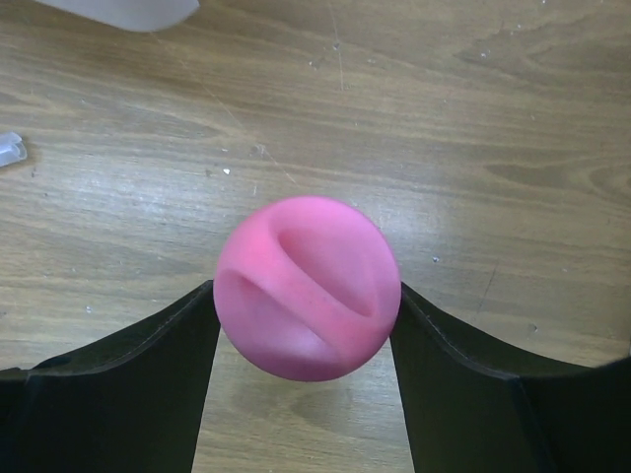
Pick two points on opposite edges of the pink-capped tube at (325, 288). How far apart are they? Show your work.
True span ≈ 5.1 cm
Edge pixels: (214, 288), (399, 288)
Span in the image = 399 - 214 = 185 px
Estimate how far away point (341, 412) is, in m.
0.210
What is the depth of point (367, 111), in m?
0.208
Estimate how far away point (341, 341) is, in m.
0.098
